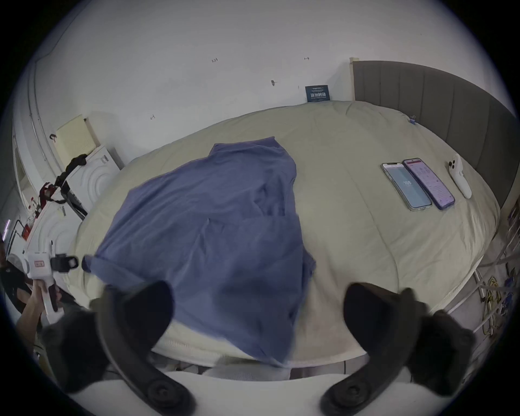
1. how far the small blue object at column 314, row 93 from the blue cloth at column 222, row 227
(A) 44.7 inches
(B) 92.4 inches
(A) 44.7 inches
